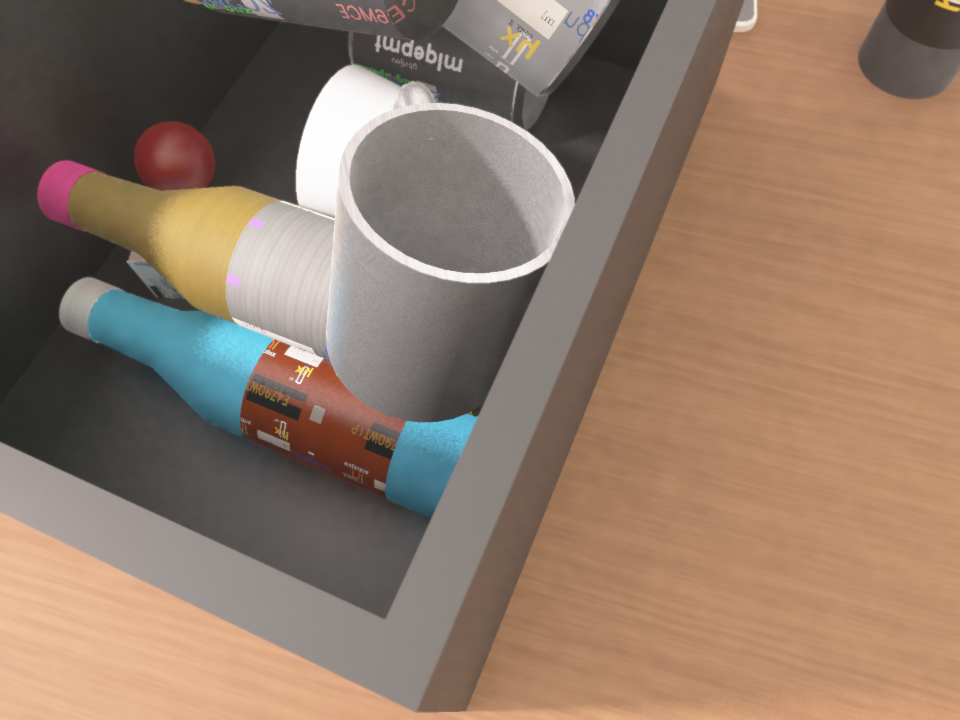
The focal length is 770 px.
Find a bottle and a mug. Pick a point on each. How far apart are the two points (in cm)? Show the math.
Bottle: pixel (273, 395), depth: about 34.4 cm
Mug: pixel (445, 219), depth: about 27.4 cm
Gap in the image plane: about 10.4 cm
Depth gap = 34.4 - 27.4 = 7.0 cm
Straight-line distance = sqrt(gap in the image plane^2 + depth gap^2) = sqrt(10.4^2 + 7.0^2) = 12.5 cm
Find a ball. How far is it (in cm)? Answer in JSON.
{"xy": [174, 157], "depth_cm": 39.0}
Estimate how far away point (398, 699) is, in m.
0.145
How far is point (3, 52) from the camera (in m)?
0.337
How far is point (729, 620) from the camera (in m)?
0.357
